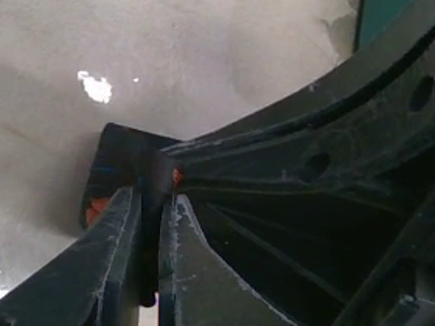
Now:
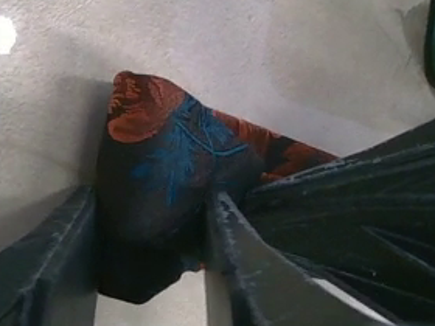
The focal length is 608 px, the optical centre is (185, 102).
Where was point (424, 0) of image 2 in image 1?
[351, 12]
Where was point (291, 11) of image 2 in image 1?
[213, 20]
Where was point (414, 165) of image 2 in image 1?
moved
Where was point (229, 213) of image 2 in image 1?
on the gripper
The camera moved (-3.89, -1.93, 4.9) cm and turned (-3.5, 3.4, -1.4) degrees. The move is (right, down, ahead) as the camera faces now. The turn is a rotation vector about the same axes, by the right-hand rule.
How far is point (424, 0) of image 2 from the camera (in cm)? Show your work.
In image 1: (351, 12)
Lens distortion: small
Corrected for the turn = (351, 12) rotated by (3.5, -3.4, 1.4) degrees = (317, -21)
Shift in x = 317 − 424 = -107 px
Pixels from centre = 317 − 185 = 132 px
Depth = (focal length × move right − pixels from centre × move ahead) ÷ shift = (608 × (-3.89) − 132 × 4.9) ÷ (-107) = (-2365.12 − 646.8) ÷ (-107) = -3011.92 ÷ (-107) = 28.1 cm
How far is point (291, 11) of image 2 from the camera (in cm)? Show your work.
In image 1: (213, 20)
Lens distortion: small
Corrected for the turn = (213, 20) rotated by (3.5, -3.4, 1.4) degrees = (179, -18)
Shift in x = 179 − 291 = -112 px
Pixels from centre = 179 − 185 = -6 px
Depth = (focal length × move right − pixels from centre × move ahead) ÷ shift = (608 × (-3.89) − (-6) × 4.9) ÷ (-112) = (-2365.12 − (-29.4)) ÷ (-112) = -2335.72 ÷ (-112) = 20.9 cm
